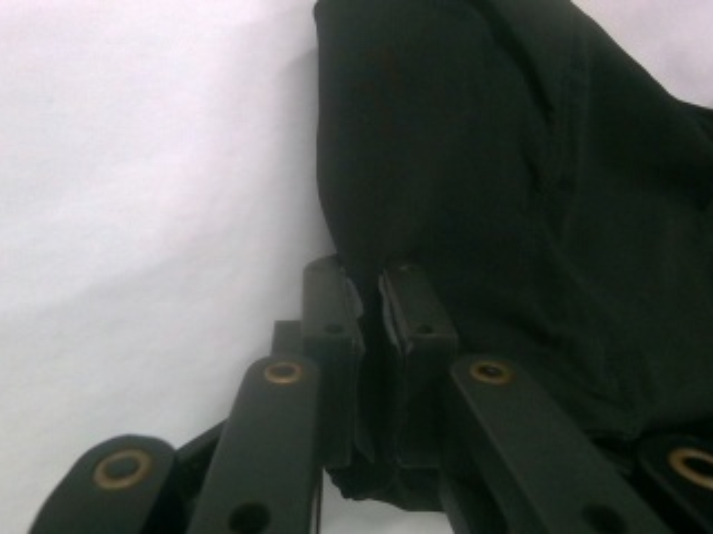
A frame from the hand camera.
The camera sees the point at (47, 354) at a depth of 0.099 meters.
The camera sees the point at (281, 288) at a depth of 0.131 meters.
The camera sees the point at (674, 252) at a depth of 0.204 meters.
The camera sees the point at (23, 34) at a depth of 0.121 meters.
